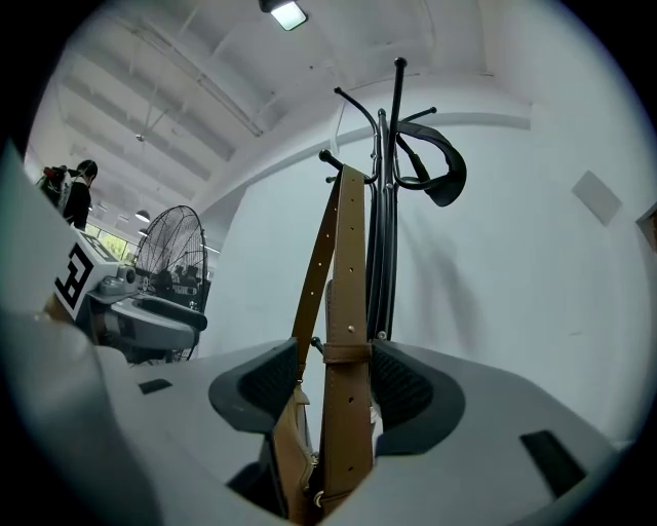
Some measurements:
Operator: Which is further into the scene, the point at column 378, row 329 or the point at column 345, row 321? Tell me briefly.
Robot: The point at column 378, row 329 is the farther one.
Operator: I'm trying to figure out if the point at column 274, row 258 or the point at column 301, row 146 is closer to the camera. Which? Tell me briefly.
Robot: That's the point at column 274, row 258.
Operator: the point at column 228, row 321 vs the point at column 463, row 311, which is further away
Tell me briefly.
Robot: The farther one is the point at column 228, row 321.
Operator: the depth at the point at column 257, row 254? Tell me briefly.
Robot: Close to 89.7 cm.
